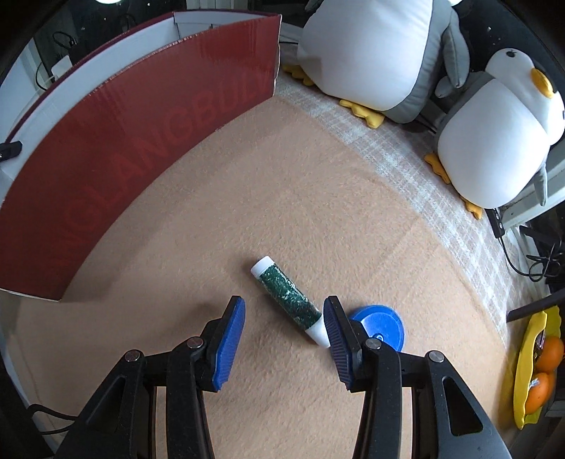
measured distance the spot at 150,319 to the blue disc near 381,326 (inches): 6
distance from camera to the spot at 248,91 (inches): 7
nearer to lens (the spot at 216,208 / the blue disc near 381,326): blue disc near 381,326
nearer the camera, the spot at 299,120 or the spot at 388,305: spot at 388,305
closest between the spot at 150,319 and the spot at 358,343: spot at 358,343
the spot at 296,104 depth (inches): 8
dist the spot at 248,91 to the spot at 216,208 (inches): 5
